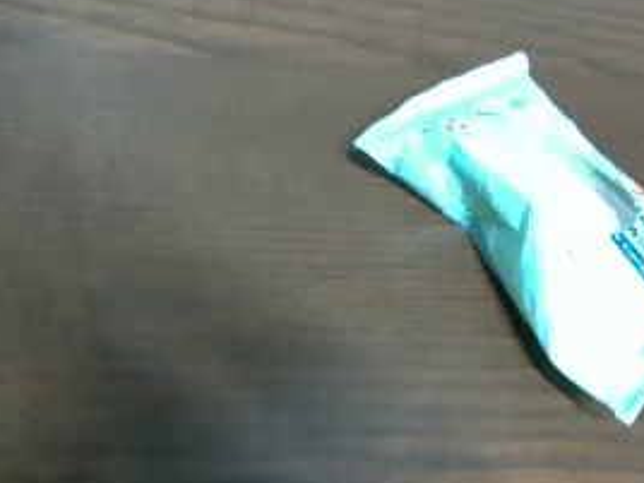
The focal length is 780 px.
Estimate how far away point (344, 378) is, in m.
0.23
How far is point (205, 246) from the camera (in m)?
0.24
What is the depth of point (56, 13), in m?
0.29
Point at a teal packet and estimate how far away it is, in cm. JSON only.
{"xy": [618, 279], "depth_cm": 22.9}
